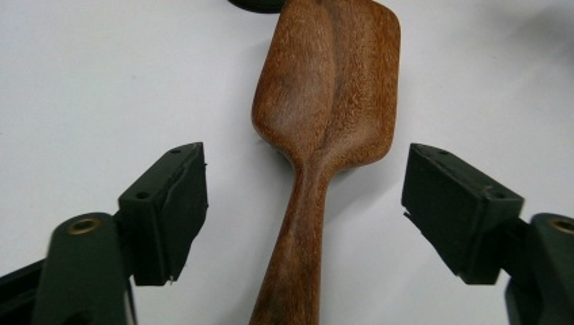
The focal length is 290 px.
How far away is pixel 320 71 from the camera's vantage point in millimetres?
168

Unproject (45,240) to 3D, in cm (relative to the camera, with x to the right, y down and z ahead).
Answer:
(-12.0, 3.8, 14.4)

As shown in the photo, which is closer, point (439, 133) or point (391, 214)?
point (391, 214)

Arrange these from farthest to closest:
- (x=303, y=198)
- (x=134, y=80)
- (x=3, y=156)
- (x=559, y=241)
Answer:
(x=134, y=80), (x=3, y=156), (x=303, y=198), (x=559, y=241)

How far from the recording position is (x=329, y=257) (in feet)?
0.517

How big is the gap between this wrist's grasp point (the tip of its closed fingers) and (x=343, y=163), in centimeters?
4.6

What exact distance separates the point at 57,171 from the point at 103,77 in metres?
0.076

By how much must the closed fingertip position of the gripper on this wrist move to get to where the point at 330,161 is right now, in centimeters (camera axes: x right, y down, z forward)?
(1.3, -0.2, 4.0)

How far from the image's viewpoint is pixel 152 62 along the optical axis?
0.716 ft

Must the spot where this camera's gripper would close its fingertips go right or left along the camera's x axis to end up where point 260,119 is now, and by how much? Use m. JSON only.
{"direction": "left", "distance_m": 0.024}

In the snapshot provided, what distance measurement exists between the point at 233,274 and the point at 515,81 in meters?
0.285

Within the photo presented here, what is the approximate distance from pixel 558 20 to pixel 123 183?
457 millimetres

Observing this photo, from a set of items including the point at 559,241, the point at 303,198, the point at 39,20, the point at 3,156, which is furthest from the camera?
the point at 39,20

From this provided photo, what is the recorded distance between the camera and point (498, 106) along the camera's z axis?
0.782 feet

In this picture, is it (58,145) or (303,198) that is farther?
(58,145)

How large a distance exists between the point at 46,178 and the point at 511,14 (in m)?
0.447

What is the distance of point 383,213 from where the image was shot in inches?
6.88

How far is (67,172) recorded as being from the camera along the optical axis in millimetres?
164

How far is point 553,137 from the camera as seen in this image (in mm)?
226

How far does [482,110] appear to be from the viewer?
0.766 ft

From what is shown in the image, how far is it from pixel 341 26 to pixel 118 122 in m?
0.154

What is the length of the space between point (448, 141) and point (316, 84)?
114 millimetres

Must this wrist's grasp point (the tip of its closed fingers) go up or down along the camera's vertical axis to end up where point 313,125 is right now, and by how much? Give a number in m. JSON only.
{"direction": "up", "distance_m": 0.022}

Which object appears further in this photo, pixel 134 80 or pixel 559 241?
pixel 134 80

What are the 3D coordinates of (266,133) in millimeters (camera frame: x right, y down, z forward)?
(-11, -16, 159)

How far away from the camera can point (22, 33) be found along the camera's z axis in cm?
21.8

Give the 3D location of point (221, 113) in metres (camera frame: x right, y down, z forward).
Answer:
(-0.045, -0.034, 0.201)
